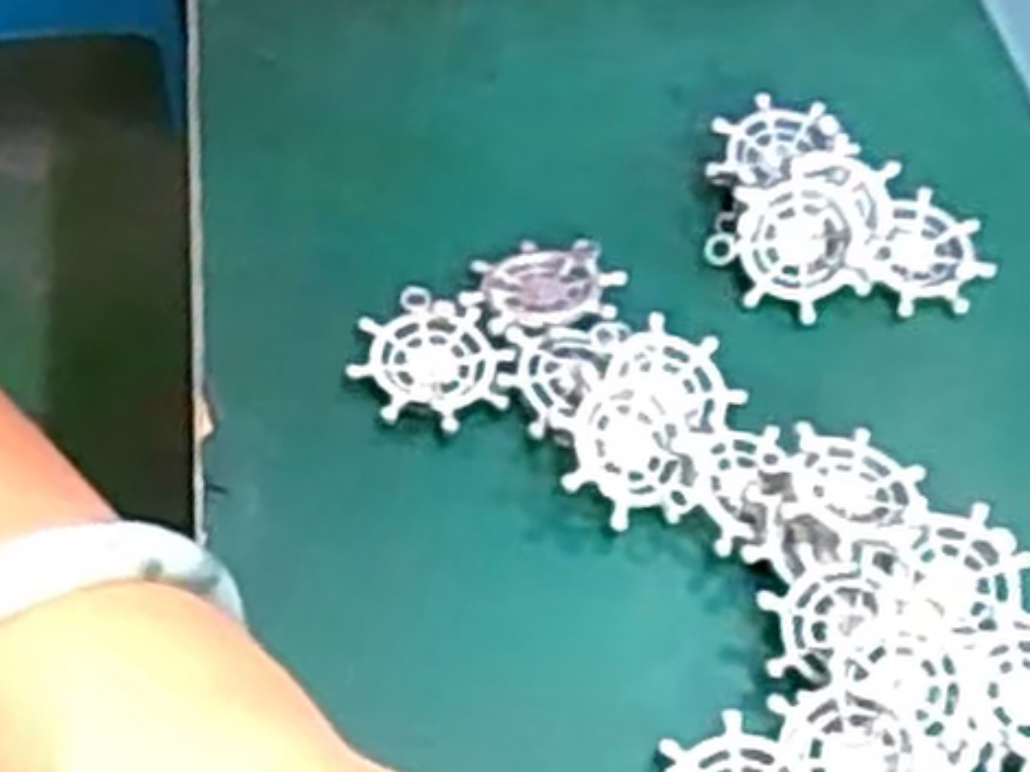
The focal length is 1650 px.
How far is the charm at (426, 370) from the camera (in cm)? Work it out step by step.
Edge pixels: (344, 370), (504, 369)
Physical size ~ 3.3 cm
Apparent size = sqrt((504 - 344)**2 + (370 - 369)**2) = 160 px
Depth = focal length * physical size / apparent size = 1650 * 3.3 / 160 = 34.0 cm
